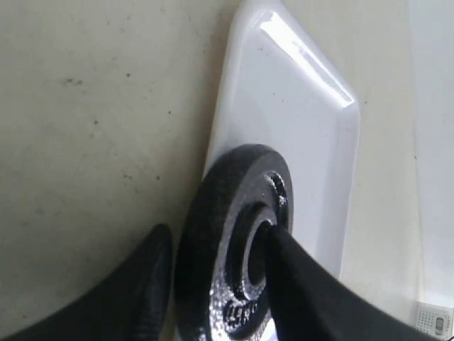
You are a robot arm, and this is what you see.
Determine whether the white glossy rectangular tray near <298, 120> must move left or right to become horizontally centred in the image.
left
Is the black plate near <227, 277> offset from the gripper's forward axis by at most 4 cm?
yep
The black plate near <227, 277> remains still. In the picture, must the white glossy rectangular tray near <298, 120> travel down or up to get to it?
down
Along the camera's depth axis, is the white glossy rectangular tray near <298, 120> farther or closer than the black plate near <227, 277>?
farther
